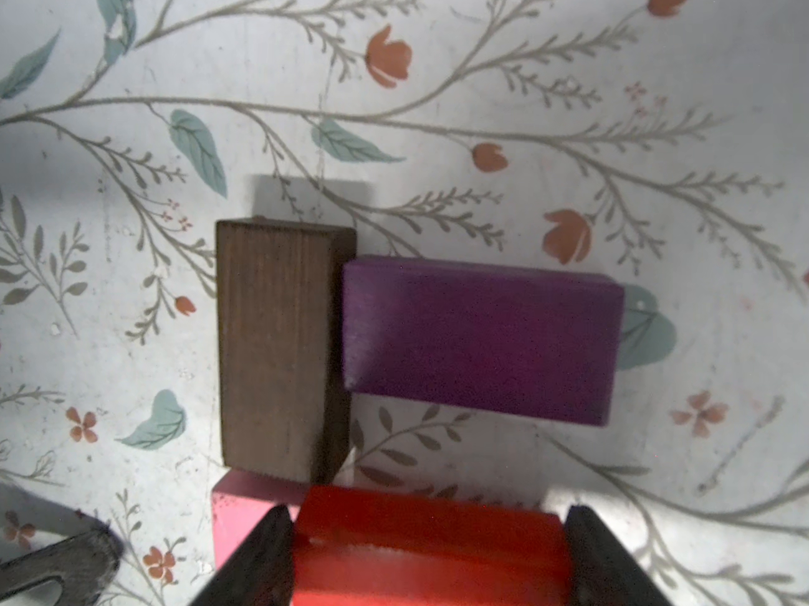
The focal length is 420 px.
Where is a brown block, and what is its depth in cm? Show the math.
Location: (277, 345)
Endpoints: (218, 349), (340, 353)
Apparent span = √((340 - 218)² + (353 - 349)²) = 122 px
Physical span ≈ 3.0 cm
Distance = focal length · physical span / apparent span = 420 · 3.0 / 122 = 10.3 cm
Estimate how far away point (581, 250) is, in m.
0.10
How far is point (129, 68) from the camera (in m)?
0.11
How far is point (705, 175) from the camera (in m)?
0.09
